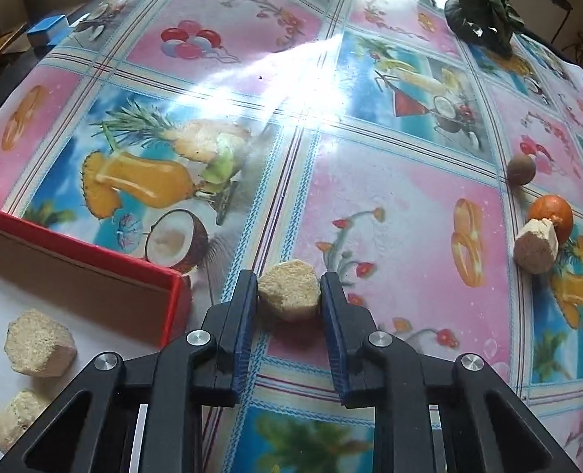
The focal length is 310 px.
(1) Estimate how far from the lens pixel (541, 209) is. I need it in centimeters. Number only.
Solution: 14.2
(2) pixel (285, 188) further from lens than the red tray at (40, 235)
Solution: yes
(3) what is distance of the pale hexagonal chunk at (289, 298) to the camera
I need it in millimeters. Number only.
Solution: 114
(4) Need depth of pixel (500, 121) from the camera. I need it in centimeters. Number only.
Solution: 20.6
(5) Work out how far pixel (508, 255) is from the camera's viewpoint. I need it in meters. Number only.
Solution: 0.152
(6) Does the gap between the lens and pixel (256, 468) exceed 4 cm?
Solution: yes
